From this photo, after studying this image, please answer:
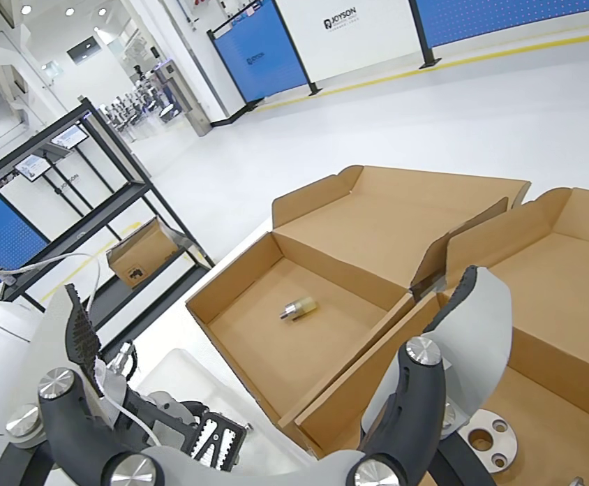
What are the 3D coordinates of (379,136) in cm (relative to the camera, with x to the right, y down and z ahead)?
(55.8, -74.8, 233.3)

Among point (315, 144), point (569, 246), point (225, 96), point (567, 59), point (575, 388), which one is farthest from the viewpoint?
point (225, 96)

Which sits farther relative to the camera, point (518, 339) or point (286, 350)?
point (286, 350)

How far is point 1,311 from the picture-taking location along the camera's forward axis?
233 millimetres

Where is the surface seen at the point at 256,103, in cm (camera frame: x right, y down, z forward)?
(-55.3, -190.2, 447.4)

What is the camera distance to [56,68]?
165.52 inches

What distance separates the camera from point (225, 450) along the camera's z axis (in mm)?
243

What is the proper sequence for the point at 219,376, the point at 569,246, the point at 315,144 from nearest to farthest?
1. the point at 569,246
2. the point at 219,376
3. the point at 315,144

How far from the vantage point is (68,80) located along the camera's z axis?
416.4 cm

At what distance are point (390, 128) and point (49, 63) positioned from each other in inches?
183.86

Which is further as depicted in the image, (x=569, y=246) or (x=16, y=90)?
(x=16, y=90)

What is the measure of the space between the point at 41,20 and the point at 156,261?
4867 mm

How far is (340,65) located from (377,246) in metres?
3.35

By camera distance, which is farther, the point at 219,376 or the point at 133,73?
the point at 133,73

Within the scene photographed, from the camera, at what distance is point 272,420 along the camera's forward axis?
1.237 ft

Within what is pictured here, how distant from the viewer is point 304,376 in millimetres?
448

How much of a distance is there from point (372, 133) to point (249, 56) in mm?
2293

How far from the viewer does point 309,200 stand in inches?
26.52

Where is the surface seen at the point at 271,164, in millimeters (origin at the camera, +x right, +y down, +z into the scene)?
(-227, -682, 2814)

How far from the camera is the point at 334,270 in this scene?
0.53 metres

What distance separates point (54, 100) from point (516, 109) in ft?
16.21

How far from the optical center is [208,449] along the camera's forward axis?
24.4 cm

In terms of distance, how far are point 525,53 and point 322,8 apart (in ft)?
5.76
